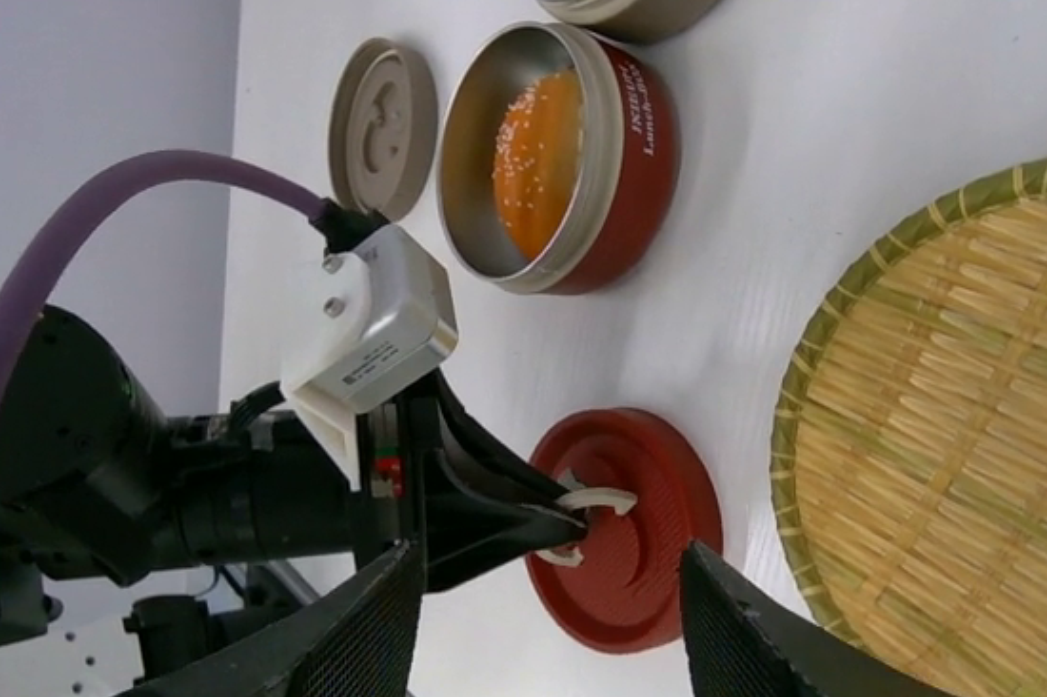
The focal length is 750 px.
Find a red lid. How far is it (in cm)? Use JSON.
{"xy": [617, 600], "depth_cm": 34.7}
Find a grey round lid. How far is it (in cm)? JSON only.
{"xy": [385, 101], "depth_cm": 49.9}
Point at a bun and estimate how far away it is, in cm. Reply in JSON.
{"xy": [537, 153], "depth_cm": 31.3}
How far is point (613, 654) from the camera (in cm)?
34.6
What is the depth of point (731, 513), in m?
0.314
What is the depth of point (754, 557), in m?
0.306
